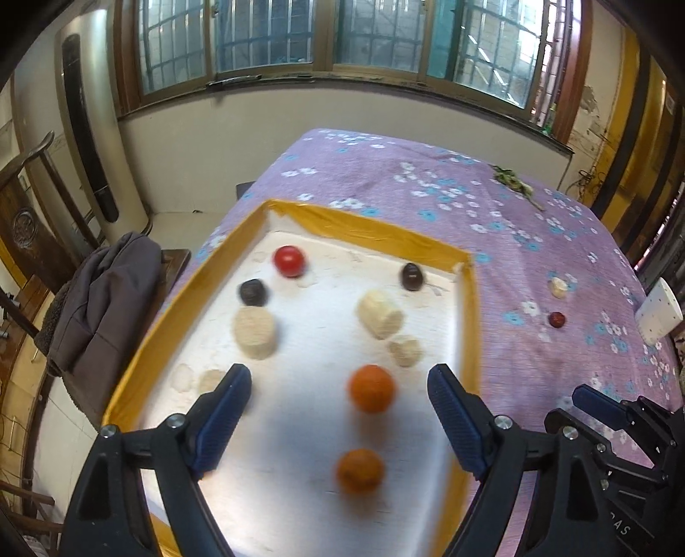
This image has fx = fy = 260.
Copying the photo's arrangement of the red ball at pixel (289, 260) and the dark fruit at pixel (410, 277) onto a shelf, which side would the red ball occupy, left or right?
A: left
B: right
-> A
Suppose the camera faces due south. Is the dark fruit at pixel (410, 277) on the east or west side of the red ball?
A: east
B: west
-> B
